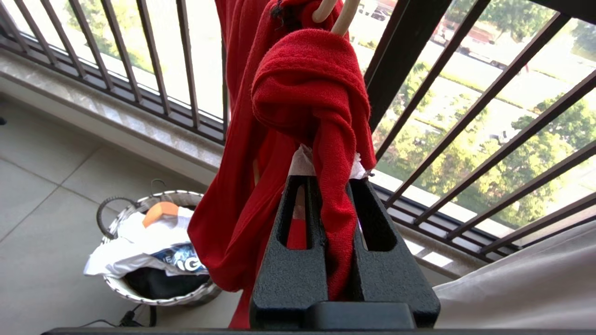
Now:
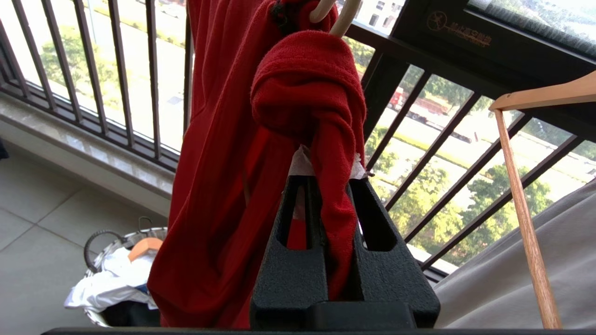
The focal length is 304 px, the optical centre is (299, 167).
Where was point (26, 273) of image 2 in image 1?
[57, 234]
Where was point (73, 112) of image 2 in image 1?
[74, 66]
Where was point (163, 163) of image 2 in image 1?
[174, 119]
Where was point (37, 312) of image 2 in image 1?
[71, 271]
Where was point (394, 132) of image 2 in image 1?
[439, 72]
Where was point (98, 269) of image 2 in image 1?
[115, 235]
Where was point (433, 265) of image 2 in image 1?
[477, 226]
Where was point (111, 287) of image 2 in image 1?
[128, 255]
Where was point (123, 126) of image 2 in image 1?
[127, 80]
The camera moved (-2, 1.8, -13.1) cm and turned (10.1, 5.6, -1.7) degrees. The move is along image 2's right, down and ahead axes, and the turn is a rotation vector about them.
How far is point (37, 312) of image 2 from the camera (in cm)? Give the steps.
Same point in image 1: (71, 271)
Lens distortion: small
Corrected for the turn = (71, 271) rotated by (-10.1, -5.6, 1.7) degrees = (-7, 340)
Disparity in x = -7 - 37 = -44 px
Pixels from centre = -7 - 299 = -306 px
Depth = (focal length · move right - pixels from centre · move ahead) / disparity = (304 · (-2) - (-306) · (-13.1)) / (-44) = (-608 - 4008.6) / (-44) = -4616.6 / (-44) = 104.9 cm
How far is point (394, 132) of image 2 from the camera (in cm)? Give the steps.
Same point in image 1: (439, 72)
Lens distortion: small
Corrected for the turn = (439, 72) rotated by (-10.1, -5.6, 1.7) degrees = (402, 134)
Disparity in x = 402 - 394 = 8 px, too small to triangulate
Estimated depth ≈ 81.7 cm
